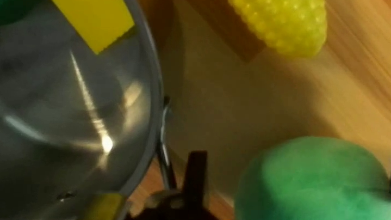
Using depth, how far is the point at (x=321, y=28) from the point at (x=20, y=197)? Roughly is fine. Reply in plain English.
Around 14 cm.
What distance is the pea plush at (x=314, y=197) from the camera at? Roughly is fine. Reply in plain English.
Somewhere near 15 cm.
Distance from the point at (x=177, y=144) to the pea plush at (x=314, y=197)? Roughly is fine. Reply in plain English.
That's roughly 8 cm.
Depth reading at the steel pot at (x=33, y=100)? Roughly is fine. Reply in plain English.
About 21 cm.
Find the distance between the point at (x=315, y=43) and the camera. Roughly is fine. Reply in plain English.
Maybe 15 cm.
Is the gap between the camera and the point at (x=321, y=28) smaller than 6.2 cm? Yes or no?
No.
Compute the depth of the point at (x=244, y=101) in camera coordinates. Roughly is fine. Reply in plain English.
Its depth is about 19 cm.
The point at (x=60, y=48) is how far from the camera? Roughly is fine. Reply in plain English.
Somewhere near 20 cm.
